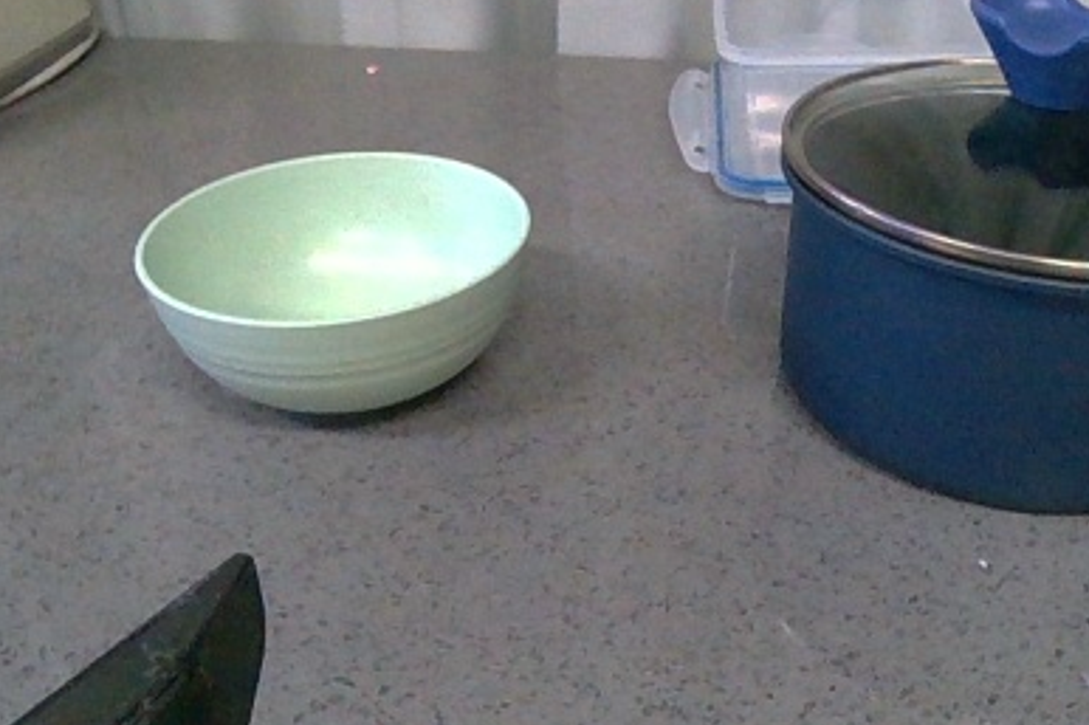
Does the green bowl @ (337, 280) need moving right or left to be centred horizontally in the frame?
Answer: Right
Does the green bowl @ (337, 280) have a width below 6 cm? Yes or no?
Answer: No
